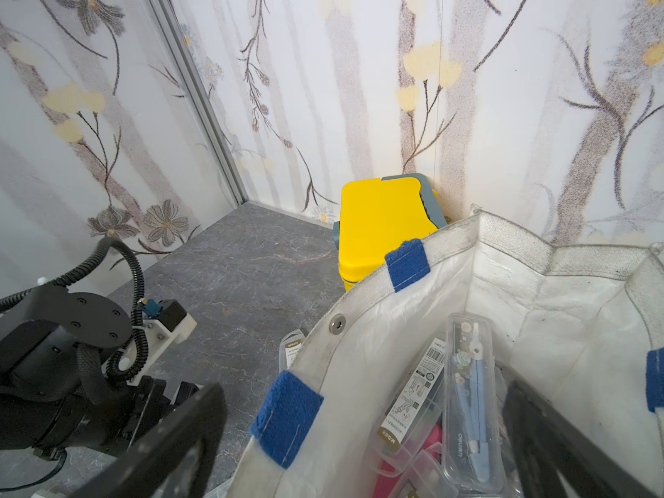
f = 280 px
Checking alignment with the yellow box located at (x=382, y=211): does the arm go left or right? Reply in plain English.
Answer: Right, that's it.
Do you need to move left to be aligned with the long white label located at (x=401, y=413)?
Answer: no
What distance along the pointing axis separates the jaws from the long white label located at (x=401, y=413)? Reply in plain English.
Answer: Close to 11.1 cm.
